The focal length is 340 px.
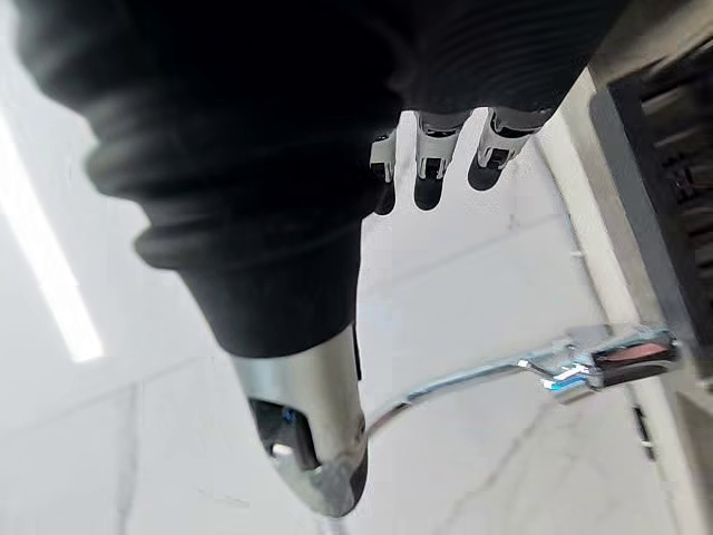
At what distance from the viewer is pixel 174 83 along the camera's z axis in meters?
0.04

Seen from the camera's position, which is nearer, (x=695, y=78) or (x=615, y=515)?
(x=695, y=78)

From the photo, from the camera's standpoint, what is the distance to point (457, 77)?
7.6cm

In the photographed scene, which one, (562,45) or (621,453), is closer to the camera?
(562,45)

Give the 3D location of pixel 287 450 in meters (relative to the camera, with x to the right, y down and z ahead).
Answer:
(-0.012, 0.034, 0.068)

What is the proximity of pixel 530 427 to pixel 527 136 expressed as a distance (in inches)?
17.54

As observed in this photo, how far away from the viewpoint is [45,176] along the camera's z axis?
0.44 m

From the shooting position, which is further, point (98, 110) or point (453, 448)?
point (453, 448)

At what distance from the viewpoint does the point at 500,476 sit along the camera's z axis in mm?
455

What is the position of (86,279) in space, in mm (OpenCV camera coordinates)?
(-348, -2, 444)

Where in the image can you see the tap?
(579, 361)

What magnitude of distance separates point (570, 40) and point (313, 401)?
87mm

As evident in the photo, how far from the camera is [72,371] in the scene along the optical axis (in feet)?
1.47

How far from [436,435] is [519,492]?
0.448 feet

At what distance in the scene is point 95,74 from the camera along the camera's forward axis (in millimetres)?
43

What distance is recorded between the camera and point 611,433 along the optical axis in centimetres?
43.3

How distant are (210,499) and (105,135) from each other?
20.71 inches

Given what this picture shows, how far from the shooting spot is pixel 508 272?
436 mm
